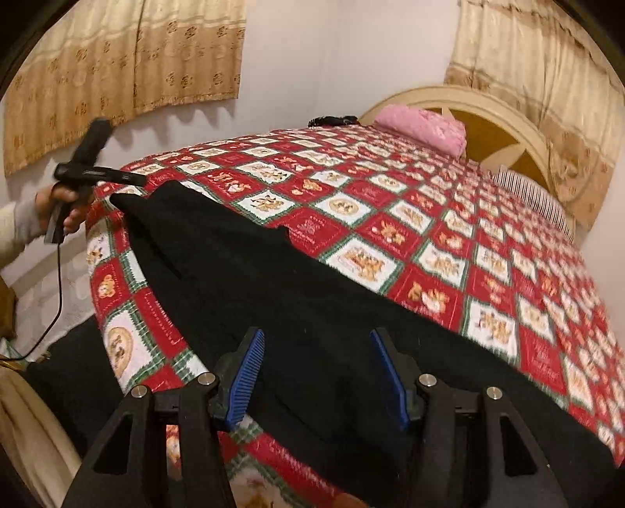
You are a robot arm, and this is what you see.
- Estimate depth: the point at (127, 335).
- Roughly 17.2 cm.
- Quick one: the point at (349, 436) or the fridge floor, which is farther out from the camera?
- Can't see any fridge floor.
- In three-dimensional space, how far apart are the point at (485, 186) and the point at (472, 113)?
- Roughly 82.8 cm.
